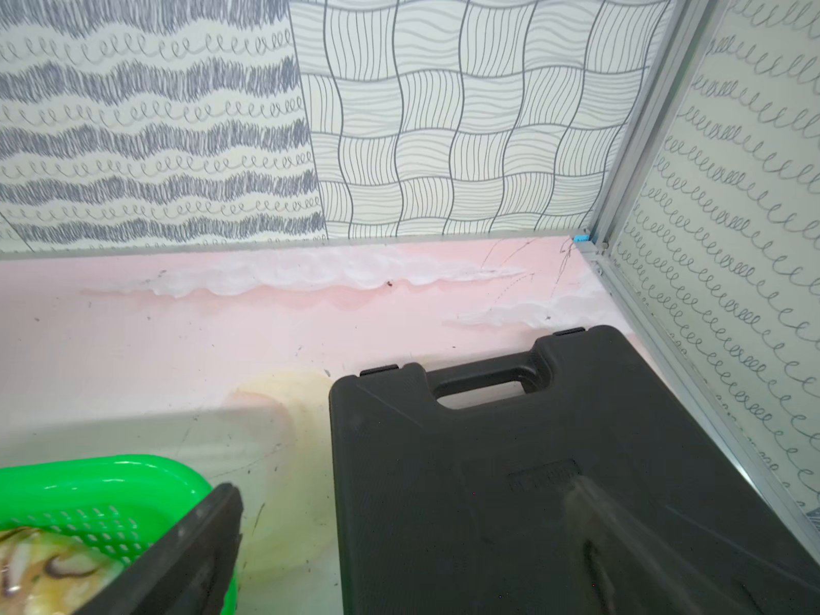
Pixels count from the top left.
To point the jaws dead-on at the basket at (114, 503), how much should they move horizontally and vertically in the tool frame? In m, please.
0.143m left, then 0.074m down.
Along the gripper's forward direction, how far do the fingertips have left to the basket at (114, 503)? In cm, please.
Roughly 4.8cm.
